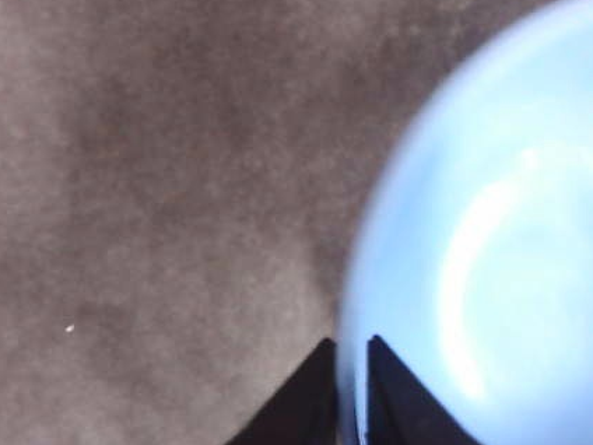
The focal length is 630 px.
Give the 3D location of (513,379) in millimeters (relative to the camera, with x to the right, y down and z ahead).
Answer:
(54, 39, 154)

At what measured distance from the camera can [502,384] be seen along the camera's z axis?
0.505 ft

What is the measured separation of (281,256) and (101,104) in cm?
5.7

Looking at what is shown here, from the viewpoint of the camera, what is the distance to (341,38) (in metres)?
0.162

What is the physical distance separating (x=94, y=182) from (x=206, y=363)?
5.2 centimetres

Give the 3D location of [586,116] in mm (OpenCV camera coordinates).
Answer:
(67, -24, 142)

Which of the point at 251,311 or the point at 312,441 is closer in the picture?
the point at 312,441

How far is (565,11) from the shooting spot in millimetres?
116

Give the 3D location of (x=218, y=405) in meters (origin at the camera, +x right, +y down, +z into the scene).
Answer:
(-0.019, 0.046, 0.163)

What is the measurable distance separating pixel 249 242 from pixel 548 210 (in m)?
0.075

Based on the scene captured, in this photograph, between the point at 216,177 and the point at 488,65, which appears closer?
the point at 488,65

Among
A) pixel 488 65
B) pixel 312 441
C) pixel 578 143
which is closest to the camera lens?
pixel 312 441

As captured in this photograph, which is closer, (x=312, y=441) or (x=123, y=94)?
(x=312, y=441)

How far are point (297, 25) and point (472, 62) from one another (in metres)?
0.047

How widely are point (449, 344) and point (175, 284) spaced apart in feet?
0.225

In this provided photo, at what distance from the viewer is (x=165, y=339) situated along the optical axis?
0.161 meters

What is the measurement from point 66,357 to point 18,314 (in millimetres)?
15

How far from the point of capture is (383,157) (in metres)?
0.164

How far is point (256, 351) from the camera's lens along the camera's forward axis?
16.3 cm

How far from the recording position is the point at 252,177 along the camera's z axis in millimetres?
161

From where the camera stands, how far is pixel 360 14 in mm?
162

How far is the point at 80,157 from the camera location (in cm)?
15.8

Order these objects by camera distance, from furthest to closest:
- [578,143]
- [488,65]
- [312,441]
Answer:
[578,143] > [488,65] > [312,441]
